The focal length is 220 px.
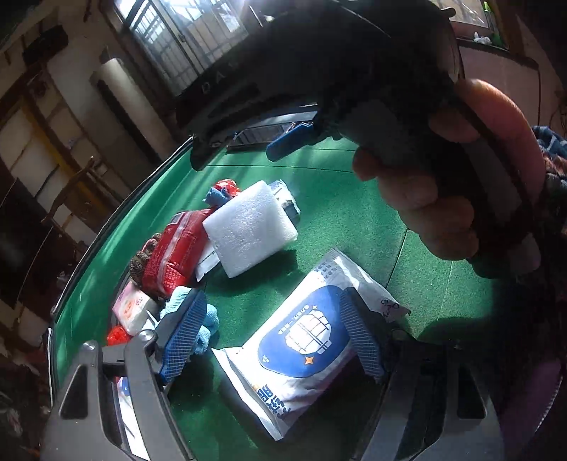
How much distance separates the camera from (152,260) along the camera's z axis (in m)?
0.231

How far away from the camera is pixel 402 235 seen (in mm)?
168

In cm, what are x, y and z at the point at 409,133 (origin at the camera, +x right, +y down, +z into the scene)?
(5.2, -3.8, 6.4)

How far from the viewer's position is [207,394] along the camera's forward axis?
0.473ft

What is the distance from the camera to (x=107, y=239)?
1.632 ft

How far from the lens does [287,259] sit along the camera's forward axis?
0.677 ft

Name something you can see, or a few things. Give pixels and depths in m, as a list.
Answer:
- red packet (174, 248): 0.224 m
- green table (354, 212): 0.207 m

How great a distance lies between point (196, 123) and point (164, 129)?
2133 mm

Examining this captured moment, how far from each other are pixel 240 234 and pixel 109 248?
0.452 m

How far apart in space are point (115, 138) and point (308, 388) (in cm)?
229.2

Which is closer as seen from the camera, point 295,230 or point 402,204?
point 402,204

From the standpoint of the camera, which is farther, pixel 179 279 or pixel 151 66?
pixel 151 66

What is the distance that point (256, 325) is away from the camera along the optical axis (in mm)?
174

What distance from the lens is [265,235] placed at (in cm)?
20.4

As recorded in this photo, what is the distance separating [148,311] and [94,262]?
1.380 feet

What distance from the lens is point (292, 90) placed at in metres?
0.073

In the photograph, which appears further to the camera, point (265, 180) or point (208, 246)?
point (265, 180)

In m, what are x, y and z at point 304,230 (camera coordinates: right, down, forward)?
(0.032, -0.003, 0.220)
